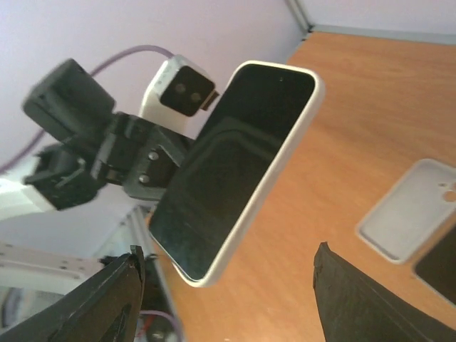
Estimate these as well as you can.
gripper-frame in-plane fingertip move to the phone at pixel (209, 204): 12 mm left / 27 mm down.
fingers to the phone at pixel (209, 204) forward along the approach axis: 80 mm.
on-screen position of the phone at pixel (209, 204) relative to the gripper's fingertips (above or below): Above.
